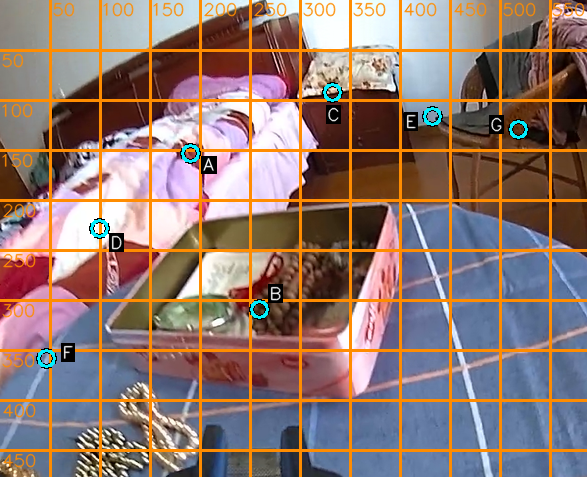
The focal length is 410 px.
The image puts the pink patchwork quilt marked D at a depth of 3 ft.
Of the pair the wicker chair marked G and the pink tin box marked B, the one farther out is the wicker chair.
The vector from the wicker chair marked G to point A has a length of 3 ft.
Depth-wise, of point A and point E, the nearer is point A.
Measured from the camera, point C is 7 ft away.
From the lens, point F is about 1 ft away.
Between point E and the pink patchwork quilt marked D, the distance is 7 ft.
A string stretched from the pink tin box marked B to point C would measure 6 ft.
